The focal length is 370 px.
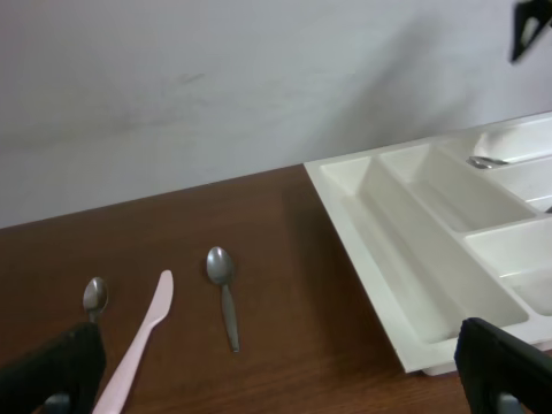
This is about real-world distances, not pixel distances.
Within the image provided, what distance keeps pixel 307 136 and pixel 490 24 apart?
0.34 m

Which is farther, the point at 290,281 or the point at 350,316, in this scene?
the point at 290,281

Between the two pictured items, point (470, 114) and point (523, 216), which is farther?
point (470, 114)

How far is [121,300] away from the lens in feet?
1.30

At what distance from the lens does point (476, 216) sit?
39.9 centimetres

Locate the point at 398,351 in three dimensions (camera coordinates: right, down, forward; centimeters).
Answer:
(7.7, 9.0, 23.1)

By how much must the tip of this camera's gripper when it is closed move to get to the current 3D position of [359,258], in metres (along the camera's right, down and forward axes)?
(0.070, 0.010, 0.223)

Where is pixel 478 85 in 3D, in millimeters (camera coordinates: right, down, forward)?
(342, -204, 619)

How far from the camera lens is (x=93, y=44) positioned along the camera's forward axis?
1.718 ft

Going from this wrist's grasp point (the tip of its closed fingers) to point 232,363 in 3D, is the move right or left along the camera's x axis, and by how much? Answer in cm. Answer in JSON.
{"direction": "left", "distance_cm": 3.5}

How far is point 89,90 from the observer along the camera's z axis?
1.800 feet

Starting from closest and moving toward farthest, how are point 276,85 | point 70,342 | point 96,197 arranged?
point 70,342 → point 276,85 → point 96,197

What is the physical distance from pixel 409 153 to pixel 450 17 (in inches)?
9.70

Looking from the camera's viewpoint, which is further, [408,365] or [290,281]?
[290,281]

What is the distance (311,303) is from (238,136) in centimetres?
34.4

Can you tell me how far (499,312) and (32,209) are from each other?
2.182ft

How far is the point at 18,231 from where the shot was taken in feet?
1.93

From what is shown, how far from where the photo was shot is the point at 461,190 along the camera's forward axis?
1.412 ft

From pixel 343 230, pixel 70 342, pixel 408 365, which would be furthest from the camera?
pixel 343 230

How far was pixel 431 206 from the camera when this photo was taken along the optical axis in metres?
0.45

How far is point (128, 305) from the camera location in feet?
1.26

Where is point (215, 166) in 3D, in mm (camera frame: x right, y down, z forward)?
(-100, -68, 622)

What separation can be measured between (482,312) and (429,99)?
43.8 cm

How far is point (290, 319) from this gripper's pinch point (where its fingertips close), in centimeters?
24.5

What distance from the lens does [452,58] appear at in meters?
0.59

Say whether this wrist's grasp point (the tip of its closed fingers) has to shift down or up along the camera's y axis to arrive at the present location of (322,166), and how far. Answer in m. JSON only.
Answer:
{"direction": "up", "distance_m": 0.088}

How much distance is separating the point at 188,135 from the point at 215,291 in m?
0.30
